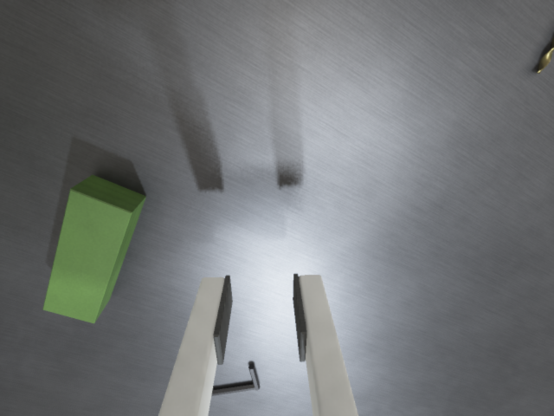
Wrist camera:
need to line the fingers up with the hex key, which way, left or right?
left
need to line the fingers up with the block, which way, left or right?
left
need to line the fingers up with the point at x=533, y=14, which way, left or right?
right
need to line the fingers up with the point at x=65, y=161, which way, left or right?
left
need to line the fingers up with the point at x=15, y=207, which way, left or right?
left
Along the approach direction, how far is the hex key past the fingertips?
3 cm
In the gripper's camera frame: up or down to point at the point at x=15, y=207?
up
